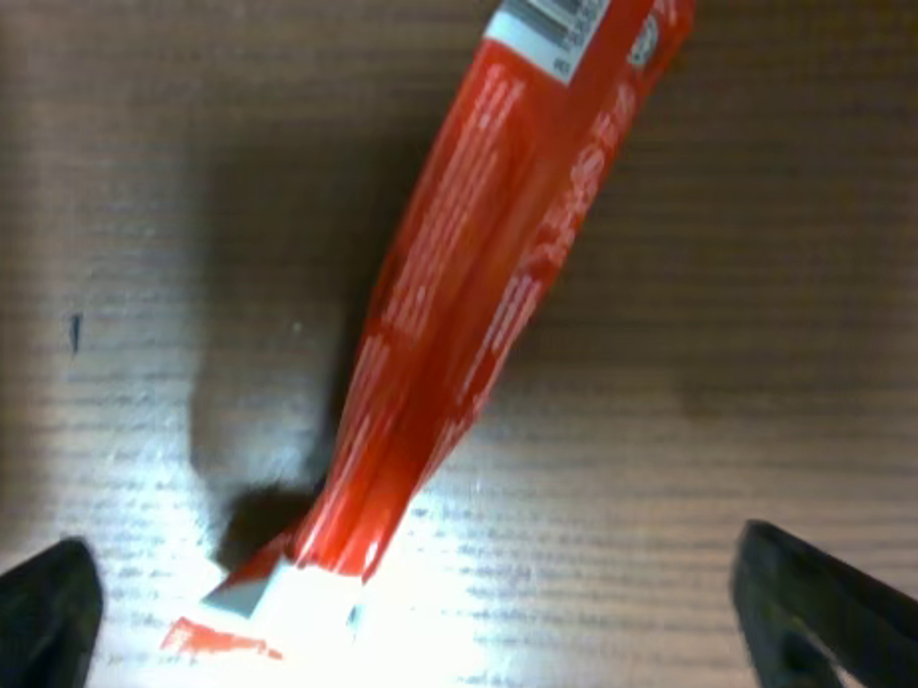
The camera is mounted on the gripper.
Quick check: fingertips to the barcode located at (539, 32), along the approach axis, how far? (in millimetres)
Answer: 26 mm
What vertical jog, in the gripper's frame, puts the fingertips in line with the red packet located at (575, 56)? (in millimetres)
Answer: 72 mm up
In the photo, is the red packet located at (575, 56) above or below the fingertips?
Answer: above
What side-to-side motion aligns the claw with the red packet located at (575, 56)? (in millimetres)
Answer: 24 mm to the right
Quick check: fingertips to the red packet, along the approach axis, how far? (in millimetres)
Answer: 26 mm
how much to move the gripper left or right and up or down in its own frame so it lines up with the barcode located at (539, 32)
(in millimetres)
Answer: 19 mm to the right, then 75 mm up
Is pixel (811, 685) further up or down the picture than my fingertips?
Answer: down
